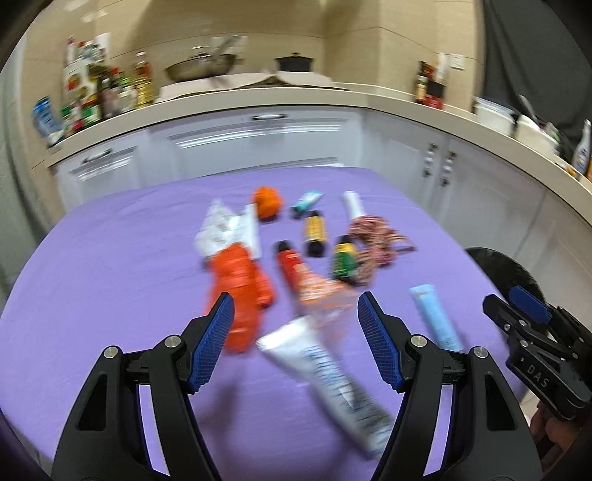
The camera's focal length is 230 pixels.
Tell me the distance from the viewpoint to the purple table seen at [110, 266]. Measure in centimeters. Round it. I'd say 23 cm.
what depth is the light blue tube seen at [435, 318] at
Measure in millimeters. 177 mm or so.
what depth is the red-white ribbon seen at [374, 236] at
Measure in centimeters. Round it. I'd say 25 cm.
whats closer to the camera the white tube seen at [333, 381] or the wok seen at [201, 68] I'd say the white tube.
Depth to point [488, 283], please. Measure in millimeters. 219 mm, roughly.
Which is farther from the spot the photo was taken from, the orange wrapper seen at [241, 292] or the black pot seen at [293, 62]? The black pot is more distant.
